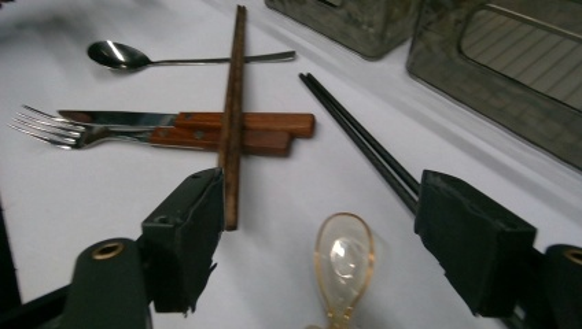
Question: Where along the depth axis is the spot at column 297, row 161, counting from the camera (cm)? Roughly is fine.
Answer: Roughly 19 cm

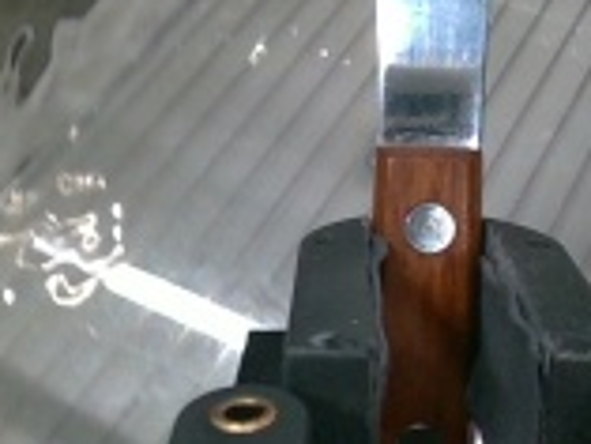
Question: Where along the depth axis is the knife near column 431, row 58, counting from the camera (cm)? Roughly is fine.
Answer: Roughly 10 cm

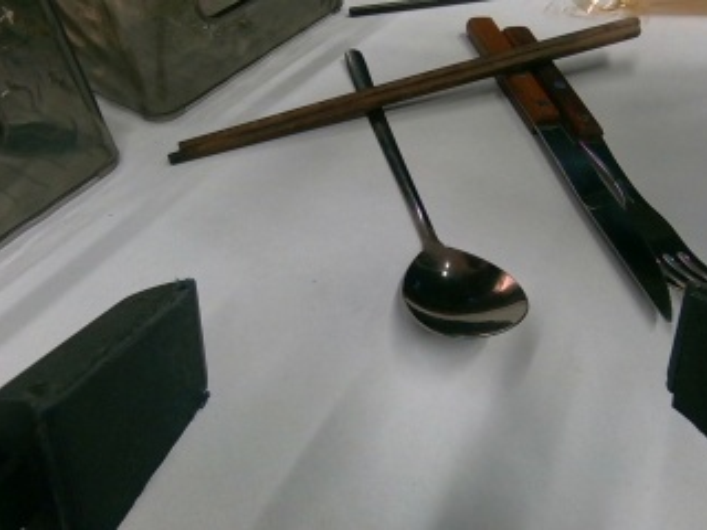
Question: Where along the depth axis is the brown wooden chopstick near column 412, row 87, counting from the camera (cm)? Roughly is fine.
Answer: Roughly 22 cm

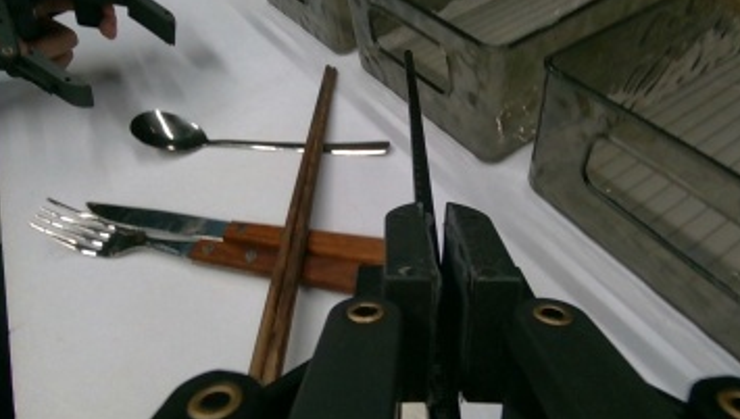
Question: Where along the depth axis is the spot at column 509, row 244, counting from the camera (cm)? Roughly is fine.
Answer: Roughly 23 cm

